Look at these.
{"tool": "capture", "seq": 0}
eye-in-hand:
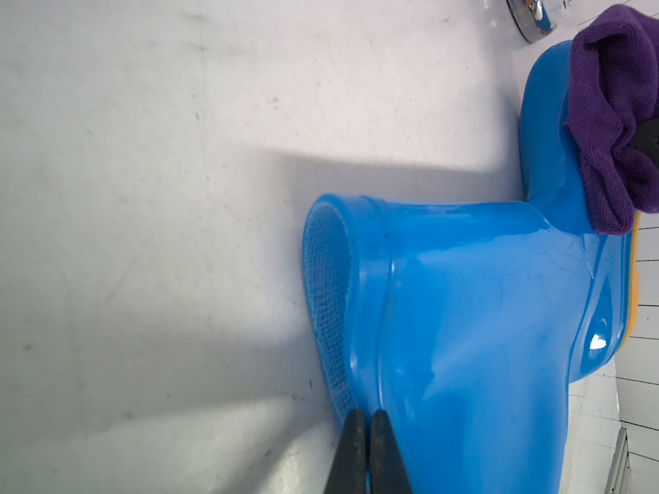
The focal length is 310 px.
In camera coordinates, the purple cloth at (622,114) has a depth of 18 cm.
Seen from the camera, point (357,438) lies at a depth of 8 cm.
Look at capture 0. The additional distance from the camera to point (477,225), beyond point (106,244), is 5 cm.
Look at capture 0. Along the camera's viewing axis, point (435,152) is 16 cm out.
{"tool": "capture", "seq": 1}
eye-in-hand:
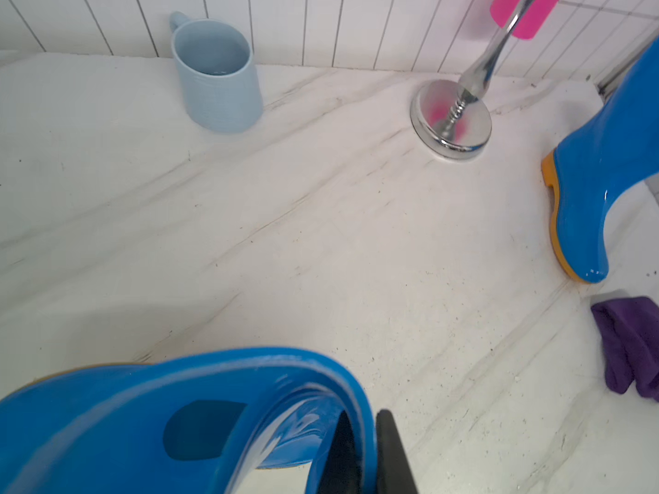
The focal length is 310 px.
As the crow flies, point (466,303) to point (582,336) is 19 cm.
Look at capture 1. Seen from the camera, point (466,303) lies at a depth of 42 cm.
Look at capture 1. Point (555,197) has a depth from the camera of 49 cm.
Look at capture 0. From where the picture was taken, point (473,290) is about 11 cm away.
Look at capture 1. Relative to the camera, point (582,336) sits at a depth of 43 cm.
